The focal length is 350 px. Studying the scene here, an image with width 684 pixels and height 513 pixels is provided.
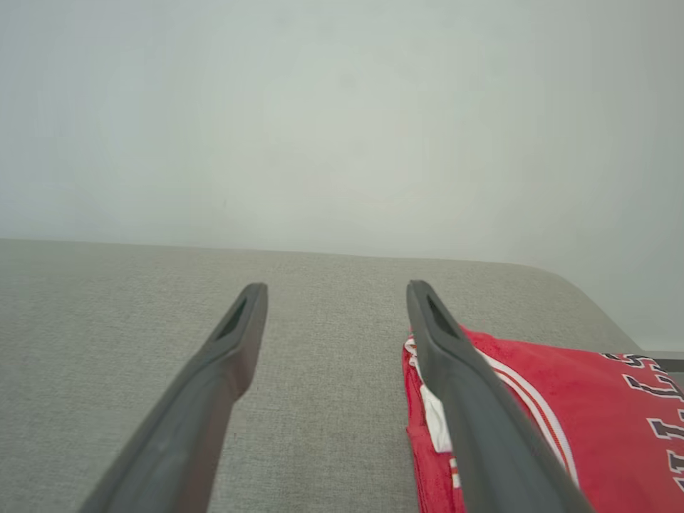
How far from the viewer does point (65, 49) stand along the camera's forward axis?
0.523 m

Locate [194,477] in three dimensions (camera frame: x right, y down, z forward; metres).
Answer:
(-0.026, 0.039, 0.059)

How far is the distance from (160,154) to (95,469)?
0.507m

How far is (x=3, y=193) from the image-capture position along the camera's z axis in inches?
24.46

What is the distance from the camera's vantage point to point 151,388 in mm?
243

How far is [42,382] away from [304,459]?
0.661 feet

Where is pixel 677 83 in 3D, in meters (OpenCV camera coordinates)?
(0.492, -0.255, 0.494)

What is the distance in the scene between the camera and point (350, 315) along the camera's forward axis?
13.02 inches

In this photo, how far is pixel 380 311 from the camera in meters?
0.341

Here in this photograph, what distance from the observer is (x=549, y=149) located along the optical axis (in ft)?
1.793

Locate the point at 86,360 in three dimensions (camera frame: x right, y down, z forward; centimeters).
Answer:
(-19.8, 8.0, 26.5)

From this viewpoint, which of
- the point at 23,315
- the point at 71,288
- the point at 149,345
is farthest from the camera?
the point at 71,288

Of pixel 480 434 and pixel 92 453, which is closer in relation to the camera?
pixel 480 434

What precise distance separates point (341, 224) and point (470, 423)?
1.832 ft

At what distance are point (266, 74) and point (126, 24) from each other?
0.674 feet

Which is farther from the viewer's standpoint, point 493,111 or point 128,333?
point 493,111

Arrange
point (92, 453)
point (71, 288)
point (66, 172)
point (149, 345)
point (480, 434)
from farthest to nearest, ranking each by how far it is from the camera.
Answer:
point (66, 172) → point (71, 288) → point (149, 345) → point (92, 453) → point (480, 434)

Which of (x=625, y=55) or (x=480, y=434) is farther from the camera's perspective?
(x=625, y=55)

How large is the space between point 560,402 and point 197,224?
1.960 feet

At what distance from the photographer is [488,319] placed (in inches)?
13.63

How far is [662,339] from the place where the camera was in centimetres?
68.0

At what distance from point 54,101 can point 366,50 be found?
488 millimetres

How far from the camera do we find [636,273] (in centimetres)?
62.4
